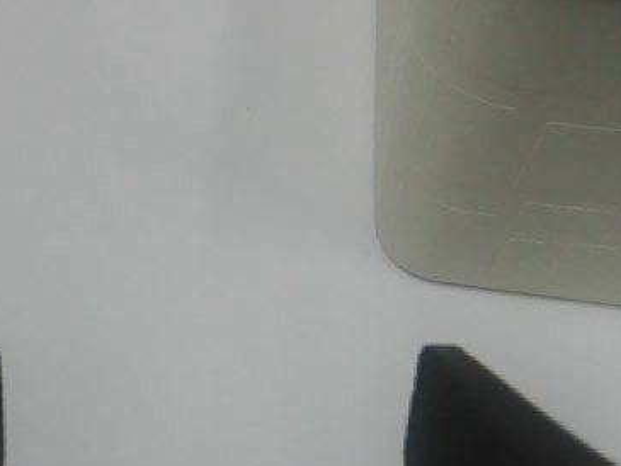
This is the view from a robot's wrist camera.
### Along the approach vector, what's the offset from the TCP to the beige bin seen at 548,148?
21.8 centimeters

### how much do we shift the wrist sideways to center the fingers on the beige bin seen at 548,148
right 14.0 centimeters

